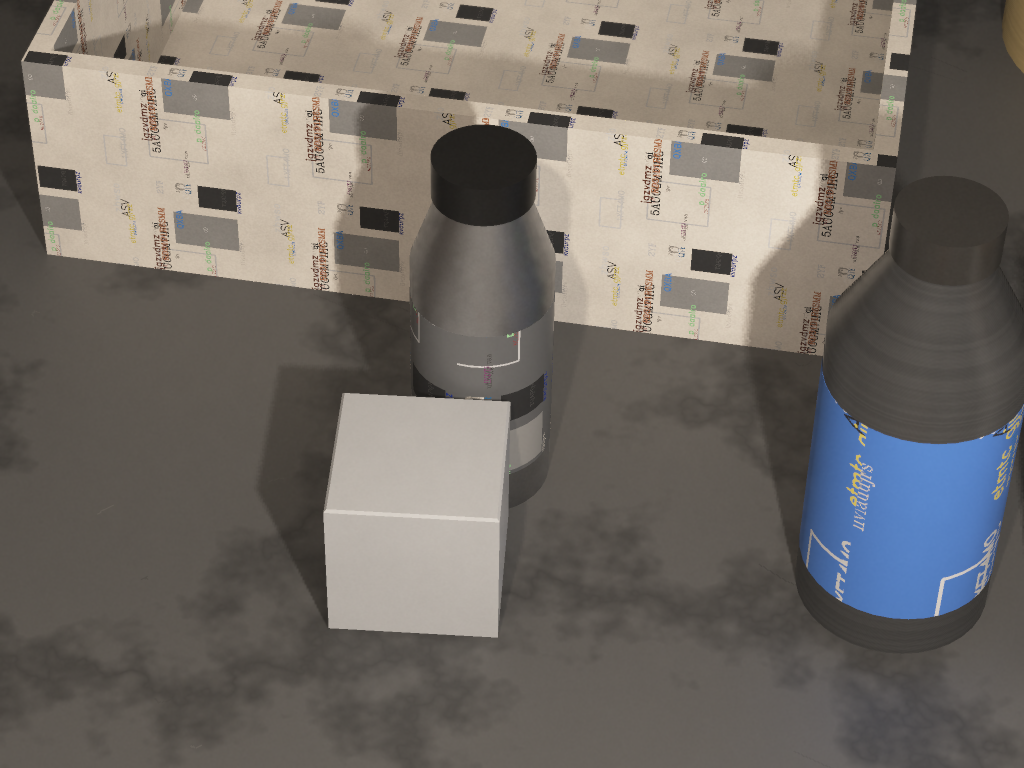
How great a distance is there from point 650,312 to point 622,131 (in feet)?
0.24

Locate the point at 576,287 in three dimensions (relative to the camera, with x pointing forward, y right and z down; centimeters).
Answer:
(86.6, 2.1, -3.2)

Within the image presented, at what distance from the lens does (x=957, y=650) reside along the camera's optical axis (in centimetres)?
77.3

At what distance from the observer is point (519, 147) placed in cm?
74.8

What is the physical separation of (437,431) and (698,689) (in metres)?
0.10

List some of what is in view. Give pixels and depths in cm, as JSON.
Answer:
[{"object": "block", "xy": [417, 515], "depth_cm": 74.1}]

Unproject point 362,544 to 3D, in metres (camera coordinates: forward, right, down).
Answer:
(0.750, -0.042, 0.045)

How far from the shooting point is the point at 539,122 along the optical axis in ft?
2.71

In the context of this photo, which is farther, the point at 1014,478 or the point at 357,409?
the point at 1014,478

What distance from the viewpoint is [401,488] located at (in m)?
0.75

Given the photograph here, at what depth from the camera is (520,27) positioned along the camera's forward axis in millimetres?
995

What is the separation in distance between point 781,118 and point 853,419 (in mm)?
257

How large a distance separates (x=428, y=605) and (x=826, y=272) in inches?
6.96

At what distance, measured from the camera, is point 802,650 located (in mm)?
772

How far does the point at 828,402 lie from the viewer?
2.399 ft

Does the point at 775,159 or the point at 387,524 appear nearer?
the point at 387,524

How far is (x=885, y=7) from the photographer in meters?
1.01

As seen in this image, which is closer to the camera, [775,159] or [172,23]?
[775,159]
